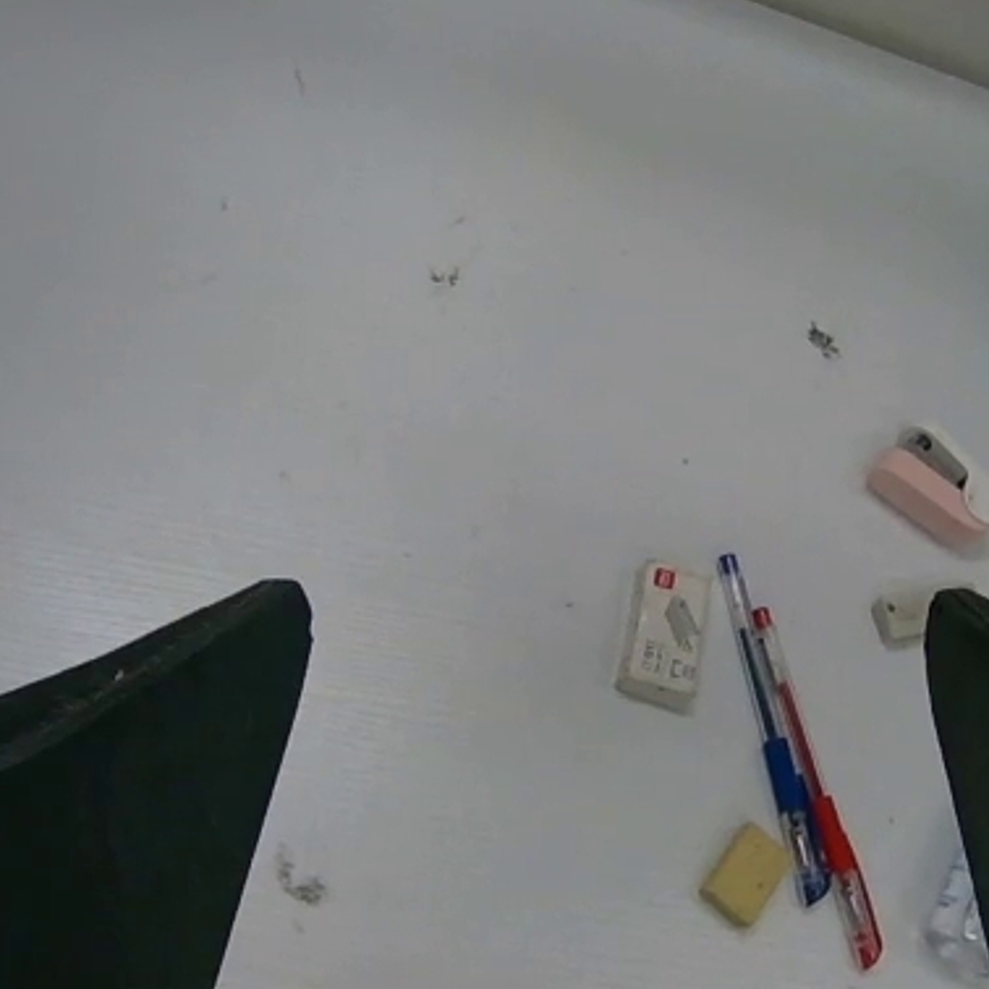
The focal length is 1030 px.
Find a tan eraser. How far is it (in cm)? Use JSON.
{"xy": [754, 862], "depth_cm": 39.4}
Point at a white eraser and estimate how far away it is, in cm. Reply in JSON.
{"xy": [673, 595], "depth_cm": 43.0}
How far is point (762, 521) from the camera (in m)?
0.48
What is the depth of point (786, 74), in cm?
63.6
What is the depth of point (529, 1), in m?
0.59
